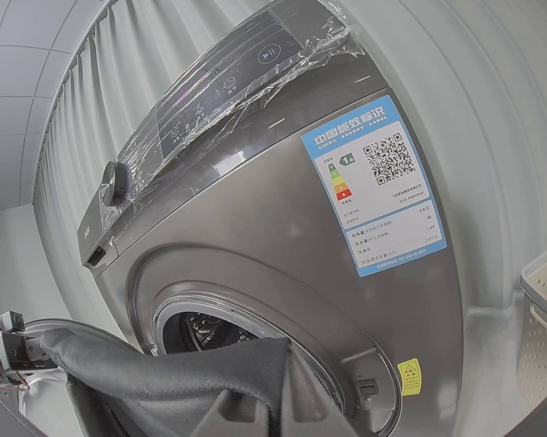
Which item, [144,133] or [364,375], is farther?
[144,133]

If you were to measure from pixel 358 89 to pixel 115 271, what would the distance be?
1.319 feet

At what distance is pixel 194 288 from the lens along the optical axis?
0.734ft

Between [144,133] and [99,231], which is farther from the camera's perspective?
[99,231]

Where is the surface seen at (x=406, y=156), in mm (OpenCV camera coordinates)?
(84, -41, 114)

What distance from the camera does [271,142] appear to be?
144 millimetres

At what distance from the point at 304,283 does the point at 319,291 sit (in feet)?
0.04

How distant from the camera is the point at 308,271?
155 millimetres

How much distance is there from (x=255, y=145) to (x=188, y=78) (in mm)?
105

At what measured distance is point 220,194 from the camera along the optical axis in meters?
0.17

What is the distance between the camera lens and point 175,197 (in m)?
0.19

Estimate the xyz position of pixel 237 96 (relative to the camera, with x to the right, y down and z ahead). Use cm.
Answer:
(-2.6, -9.1, 13.8)

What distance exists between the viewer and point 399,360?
13.6 cm

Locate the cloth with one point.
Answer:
(150, 375)

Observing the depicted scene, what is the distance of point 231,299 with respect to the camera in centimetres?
20.4

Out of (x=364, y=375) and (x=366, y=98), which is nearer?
(x=366, y=98)

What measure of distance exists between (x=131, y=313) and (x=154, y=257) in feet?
0.59

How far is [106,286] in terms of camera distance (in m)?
0.32
